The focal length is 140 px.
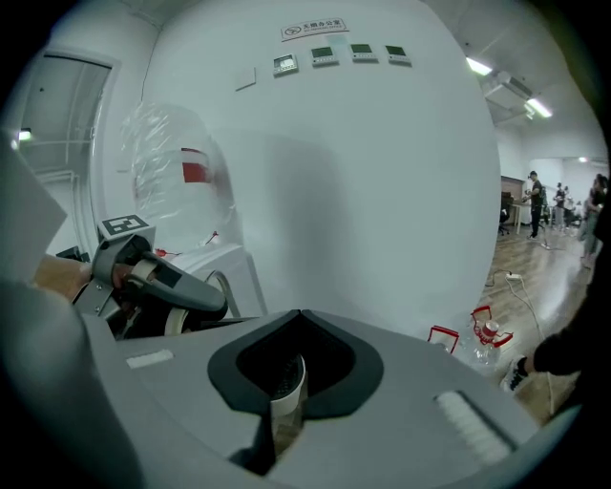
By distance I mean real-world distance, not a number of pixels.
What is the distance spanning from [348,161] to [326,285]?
1.302 feet

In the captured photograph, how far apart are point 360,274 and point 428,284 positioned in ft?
0.866

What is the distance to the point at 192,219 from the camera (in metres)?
0.330

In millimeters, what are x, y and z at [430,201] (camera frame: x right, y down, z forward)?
(371, -120, 344)

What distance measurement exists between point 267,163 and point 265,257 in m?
0.312

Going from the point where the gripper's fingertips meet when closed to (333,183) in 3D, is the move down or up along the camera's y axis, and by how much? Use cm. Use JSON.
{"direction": "up", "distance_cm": 21.9}

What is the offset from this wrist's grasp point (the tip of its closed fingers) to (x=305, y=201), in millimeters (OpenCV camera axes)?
(7, -175, 312)

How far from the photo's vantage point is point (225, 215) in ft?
1.491

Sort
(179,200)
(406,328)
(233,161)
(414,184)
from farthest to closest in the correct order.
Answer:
(406,328)
(233,161)
(414,184)
(179,200)

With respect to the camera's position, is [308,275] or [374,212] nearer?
[374,212]

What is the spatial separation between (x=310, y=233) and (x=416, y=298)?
0.460 meters

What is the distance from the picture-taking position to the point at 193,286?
115 mm

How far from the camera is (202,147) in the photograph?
32.7cm

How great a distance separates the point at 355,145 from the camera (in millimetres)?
347

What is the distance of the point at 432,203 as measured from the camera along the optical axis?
1.127 ft

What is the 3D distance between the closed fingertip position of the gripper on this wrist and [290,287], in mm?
433

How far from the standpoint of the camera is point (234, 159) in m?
0.419

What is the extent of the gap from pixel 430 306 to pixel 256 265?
697 millimetres

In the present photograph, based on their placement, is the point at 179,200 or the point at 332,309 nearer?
the point at 179,200

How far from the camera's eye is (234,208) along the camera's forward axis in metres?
0.468

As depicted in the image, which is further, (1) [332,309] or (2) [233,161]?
(1) [332,309]

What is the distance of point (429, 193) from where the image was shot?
33.8cm

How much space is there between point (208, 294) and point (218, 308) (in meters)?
0.016

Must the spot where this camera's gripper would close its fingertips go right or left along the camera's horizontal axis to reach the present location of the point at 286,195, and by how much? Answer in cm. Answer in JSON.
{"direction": "left", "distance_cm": 5.1}

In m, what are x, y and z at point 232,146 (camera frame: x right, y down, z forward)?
(-0.249, -0.323, 0.405)

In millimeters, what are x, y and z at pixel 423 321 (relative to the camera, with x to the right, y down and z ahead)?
(490, 331, 457)

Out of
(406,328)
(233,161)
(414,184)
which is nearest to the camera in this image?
(414,184)
